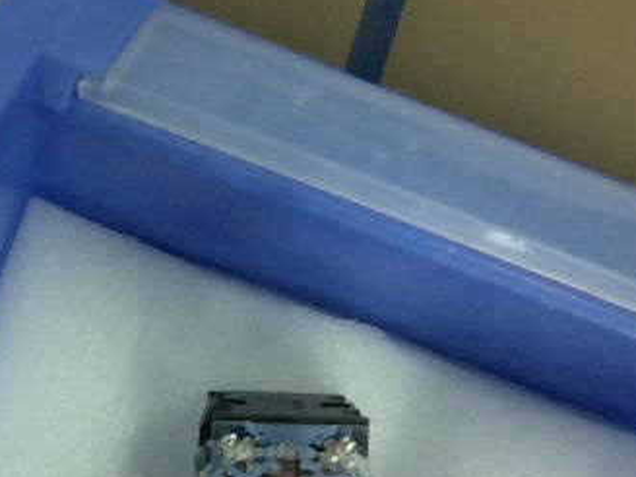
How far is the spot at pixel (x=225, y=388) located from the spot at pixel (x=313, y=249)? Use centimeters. about 4.5cm
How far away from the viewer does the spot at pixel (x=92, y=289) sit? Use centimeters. about 20.5cm
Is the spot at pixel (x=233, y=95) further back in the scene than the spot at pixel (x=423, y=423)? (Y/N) N
